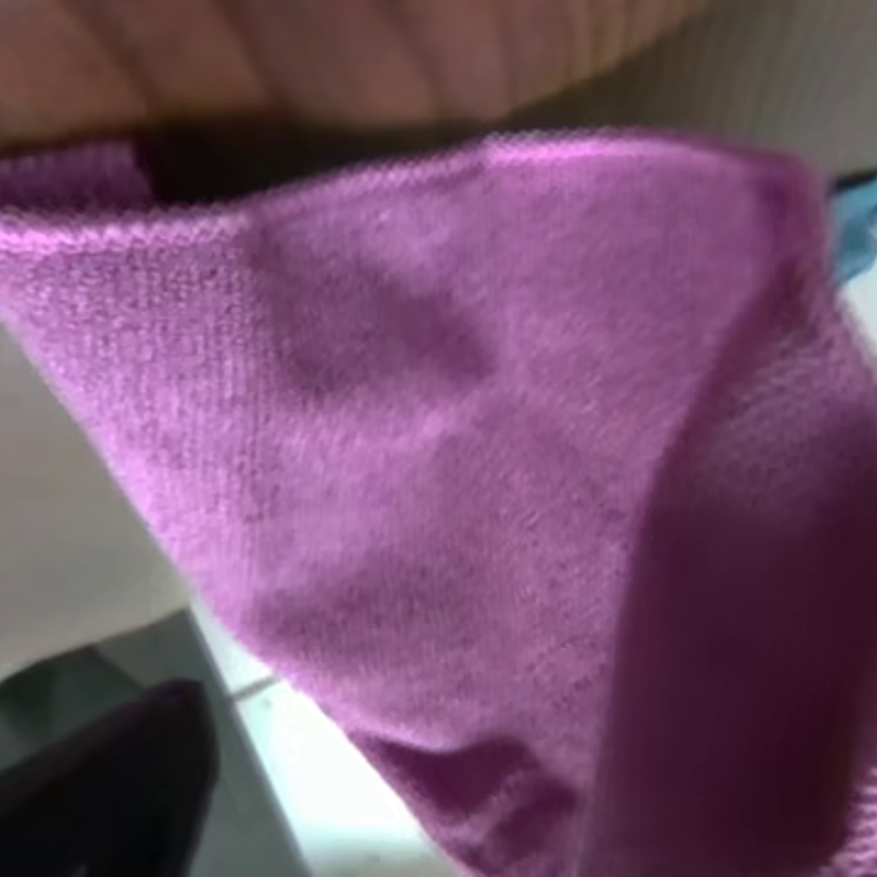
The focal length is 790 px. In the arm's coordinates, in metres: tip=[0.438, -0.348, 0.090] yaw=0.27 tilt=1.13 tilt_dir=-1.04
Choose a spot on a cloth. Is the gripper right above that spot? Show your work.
Cloth: at (490, 520)
Going straight down, the gripper lands at: (186, 49)
Gap right in the picture ~ 0.001 m
Gap up in the picture ~ -0.082 m
Picture right, in the arm's axes = (cos(yaw), sin(yaw)) = (cos(0.27), sin(0.27)) = (0.964, 0.267)
Picture up, in the arm's axes = (-sin(yaw), cos(yaw)) = (-0.267, 0.964)
Move = gap right * picture right + gap up * picture up = 0.001 * (0.964, 0.267) + (-0.082) * (-0.267, 0.964) = (0.023, -0.079) m
Goal = tip + move = (0.438, -0.348) + (0.023, -0.079) = (0.461, -0.427) m
Distance to move = sqrt(0.023**2 + (-0.079)**2) = 0.082 m
Lined up (within 0.02 m)? 0.082 >= 0.02, so no
